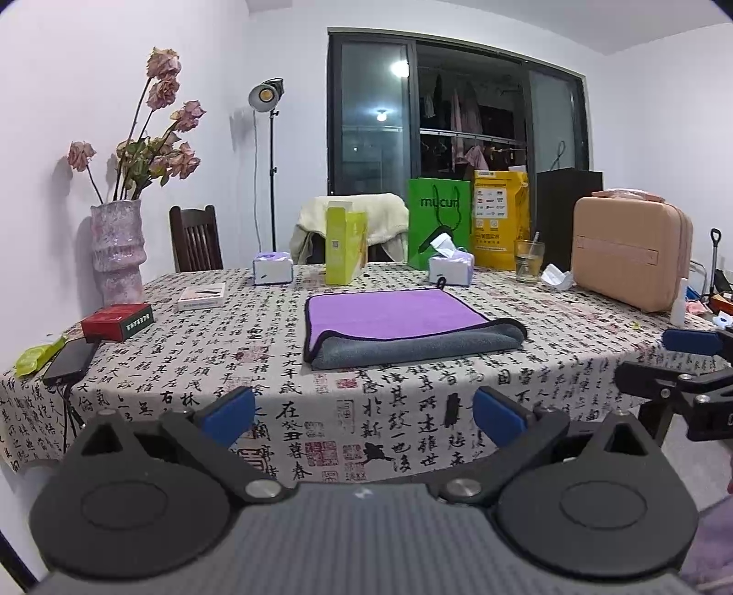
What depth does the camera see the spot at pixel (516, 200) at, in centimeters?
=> The depth is 92.8 cm.
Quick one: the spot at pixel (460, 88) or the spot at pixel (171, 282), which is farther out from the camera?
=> The spot at pixel (460, 88) sits farther back.
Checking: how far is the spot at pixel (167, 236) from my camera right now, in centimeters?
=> Looks like 105.6 cm.
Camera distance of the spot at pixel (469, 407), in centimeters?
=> Maybe 36.6 cm.
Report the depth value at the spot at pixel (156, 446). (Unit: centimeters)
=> About 7.8 cm from the camera.
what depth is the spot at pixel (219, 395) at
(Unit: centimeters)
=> 33.1 cm or so.
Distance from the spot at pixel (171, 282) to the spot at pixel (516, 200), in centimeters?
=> roughly 105.2 cm
